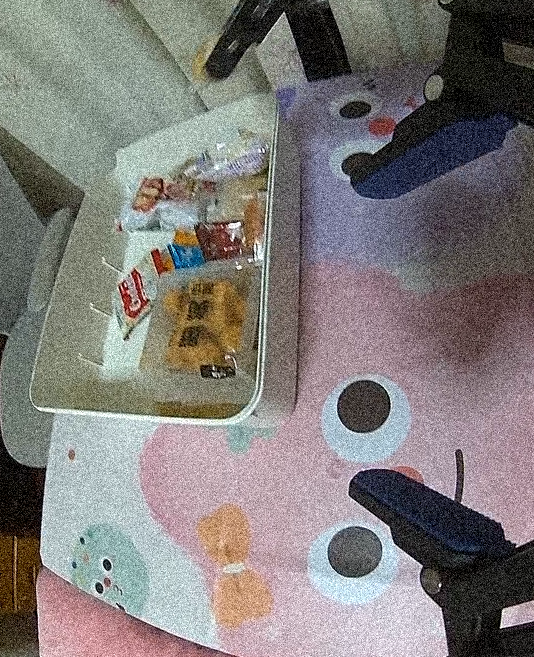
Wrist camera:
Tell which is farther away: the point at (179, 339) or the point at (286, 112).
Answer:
The point at (286, 112).
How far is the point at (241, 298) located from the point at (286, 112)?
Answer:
About 12.5 inches.
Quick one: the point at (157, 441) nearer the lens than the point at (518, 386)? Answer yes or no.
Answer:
No.
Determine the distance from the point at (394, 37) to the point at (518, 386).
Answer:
About 17.7 inches.
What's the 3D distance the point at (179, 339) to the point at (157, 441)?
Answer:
About 5.1 inches.
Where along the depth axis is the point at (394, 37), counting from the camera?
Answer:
About 14.4 inches.
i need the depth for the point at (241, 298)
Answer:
About 11.0 inches.
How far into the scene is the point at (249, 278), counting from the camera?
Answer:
About 11.2 inches.
